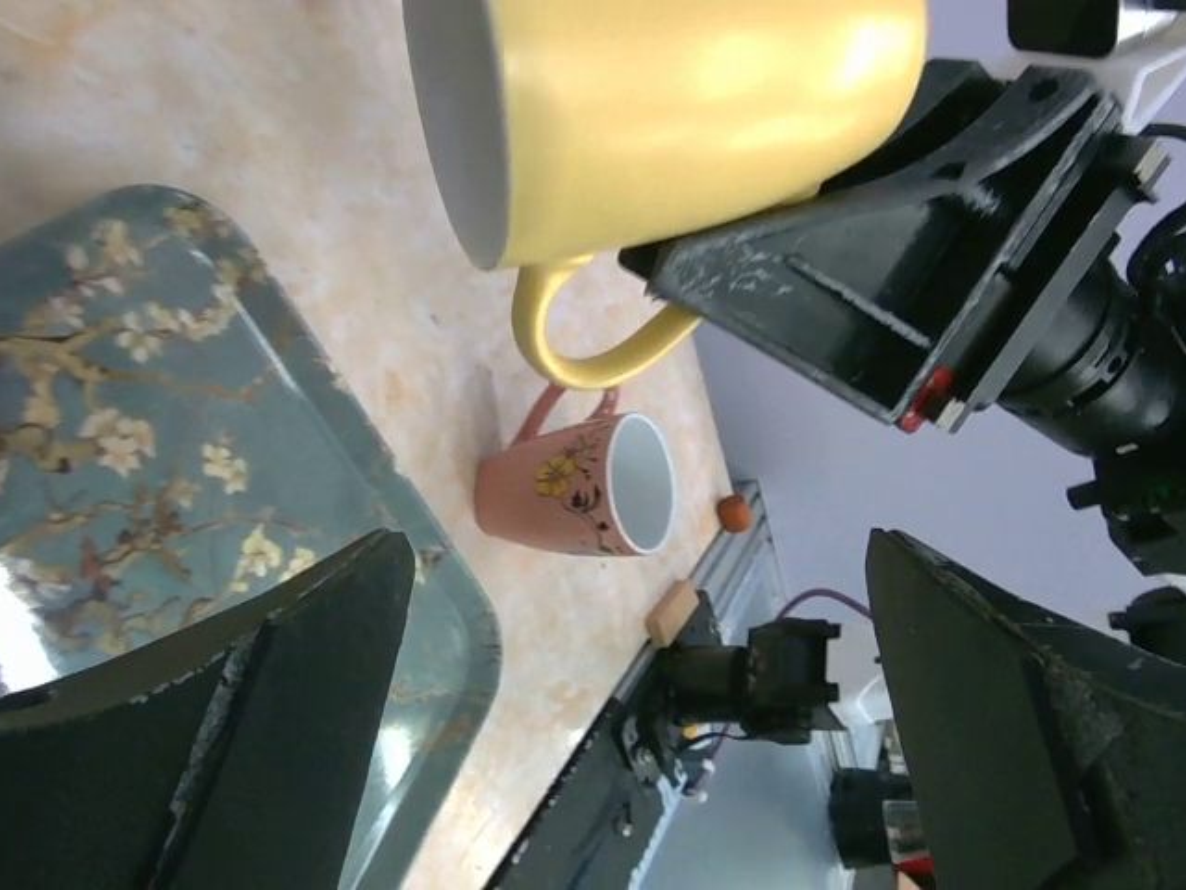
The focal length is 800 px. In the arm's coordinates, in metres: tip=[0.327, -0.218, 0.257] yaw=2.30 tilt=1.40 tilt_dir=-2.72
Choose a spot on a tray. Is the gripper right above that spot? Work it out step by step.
Tray: at (112, 453)
Where the gripper would land: (15, 624)
Gap right in the picture ≈ 0.016 m
Gap up in the picture ≈ 0.065 m
Picture right, in the arm's axes = (cos(yaw), sin(yaw)) = (cos(2.30), sin(2.30)) = (-0.666, 0.746)
Picture up, in the arm's axes = (-sin(yaw), cos(yaw)) = (-0.746, -0.666)
Move = gap right × picture right + gap up × picture up = 0.016 × (-0.666, 0.746) + 0.065 × (-0.746, -0.666) = (-0.059, -0.031) m
Goal = tip + move = (0.327, -0.218) + (-0.059, -0.031) = (0.268, -0.249) m
Length of the move = √((-0.059)² + (-0.031)²) = 0.067 m
Lined up (within 0.02 m)? 0.067 ≥ 0.02, so no
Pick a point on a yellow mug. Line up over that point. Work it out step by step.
Yellow mug: at (636, 119)
Where the gripper would land: (15, 624)
Gap right in the picture ≈ -0.023 m (measured parallel to the ground, though from here the point appears right of the landing spot)
Gap up in the picture ≈ 0.076 m
Picture right, in the arm's axes = (cos(yaw), sin(yaw)) = (cos(2.30), sin(2.30)) = (-0.666, 0.746)
Picture up, in the arm's axes = (-sin(yaw), cos(yaw)) = (-0.746, -0.666)
Move = gap right × picture right + gap up × picture up = -0.023 × (-0.666, 0.746) + 0.076 × (-0.746, -0.666) = (-0.041, -0.068) m
Goal = tip + move = (0.327, -0.218) + (-0.041, -0.068) = (0.286, -0.286) m
Length of the move = √((-0.041)² + (-0.068)²) = 0.079 m
Lined up already (within 0.02 m)? 0.079 ≥ 0.02, so no
